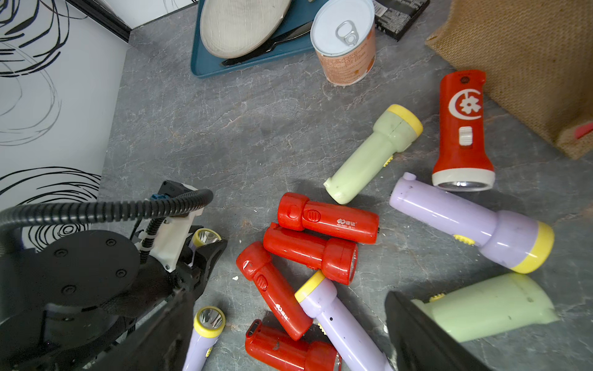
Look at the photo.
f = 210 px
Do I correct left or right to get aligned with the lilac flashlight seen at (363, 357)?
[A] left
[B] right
B
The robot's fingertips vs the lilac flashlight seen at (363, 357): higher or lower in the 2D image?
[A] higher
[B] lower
A
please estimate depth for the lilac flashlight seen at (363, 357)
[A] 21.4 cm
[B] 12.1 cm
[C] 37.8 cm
A
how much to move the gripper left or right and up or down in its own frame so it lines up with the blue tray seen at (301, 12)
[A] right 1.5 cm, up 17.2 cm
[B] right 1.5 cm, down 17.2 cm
A
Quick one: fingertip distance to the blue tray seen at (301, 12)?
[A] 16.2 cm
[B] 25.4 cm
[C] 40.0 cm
C
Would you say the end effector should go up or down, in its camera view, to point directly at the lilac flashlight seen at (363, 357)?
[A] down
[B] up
A
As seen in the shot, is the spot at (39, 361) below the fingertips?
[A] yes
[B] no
A
